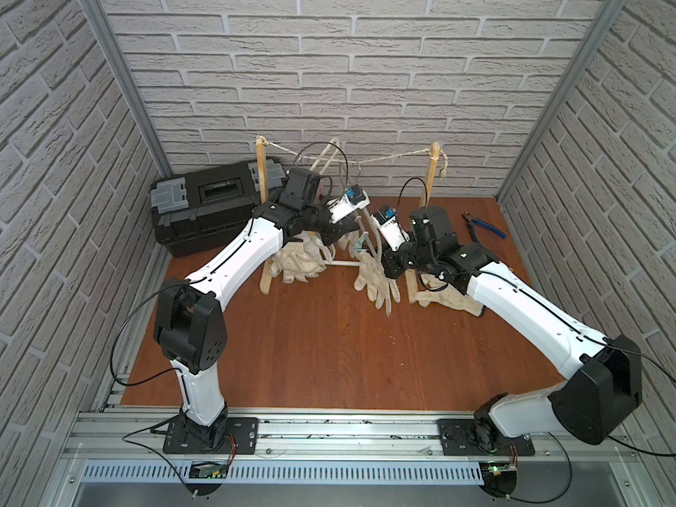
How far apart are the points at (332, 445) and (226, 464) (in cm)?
23.0
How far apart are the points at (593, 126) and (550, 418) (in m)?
0.72
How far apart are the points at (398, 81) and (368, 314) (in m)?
0.65
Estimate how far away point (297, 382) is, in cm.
82.9
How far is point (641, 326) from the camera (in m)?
0.72
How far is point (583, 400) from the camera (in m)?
0.42
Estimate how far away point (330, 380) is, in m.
0.84
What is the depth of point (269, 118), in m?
1.04
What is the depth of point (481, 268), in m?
0.55
